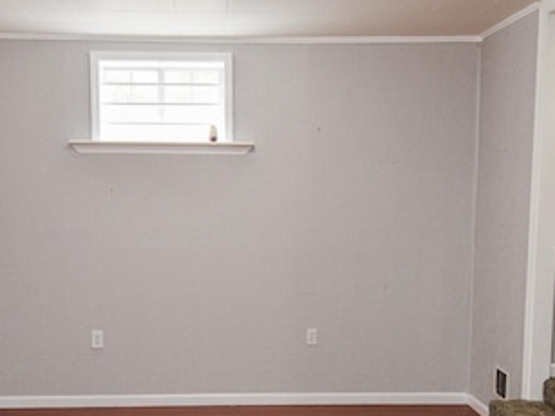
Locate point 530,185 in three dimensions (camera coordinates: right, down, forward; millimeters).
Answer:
(1388, -115, 3600)

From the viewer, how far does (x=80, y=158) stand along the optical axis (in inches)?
163

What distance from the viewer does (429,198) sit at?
4.39 meters

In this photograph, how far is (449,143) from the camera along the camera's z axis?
14.4ft

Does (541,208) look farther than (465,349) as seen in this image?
No

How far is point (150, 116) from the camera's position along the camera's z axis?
4251mm

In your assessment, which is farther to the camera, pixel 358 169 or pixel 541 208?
pixel 358 169

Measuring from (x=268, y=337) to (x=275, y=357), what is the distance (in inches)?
6.0

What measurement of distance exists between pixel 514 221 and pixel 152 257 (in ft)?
7.52

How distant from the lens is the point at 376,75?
4.34m

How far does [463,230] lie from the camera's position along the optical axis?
14.5 feet

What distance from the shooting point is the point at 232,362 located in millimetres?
4280

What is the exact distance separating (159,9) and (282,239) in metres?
1.68

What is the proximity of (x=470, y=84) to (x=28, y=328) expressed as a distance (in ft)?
11.3

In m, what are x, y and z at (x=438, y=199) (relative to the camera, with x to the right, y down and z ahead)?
(1.09, -0.05, 4.40)

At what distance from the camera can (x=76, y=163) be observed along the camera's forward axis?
4.12m

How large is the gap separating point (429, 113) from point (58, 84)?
8.20 ft

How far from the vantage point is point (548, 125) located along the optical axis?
3.52 m

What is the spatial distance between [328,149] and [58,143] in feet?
5.97

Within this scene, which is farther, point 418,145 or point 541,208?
point 418,145

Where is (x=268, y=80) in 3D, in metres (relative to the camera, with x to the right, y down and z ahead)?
(-0.07, -0.85, 4.28)
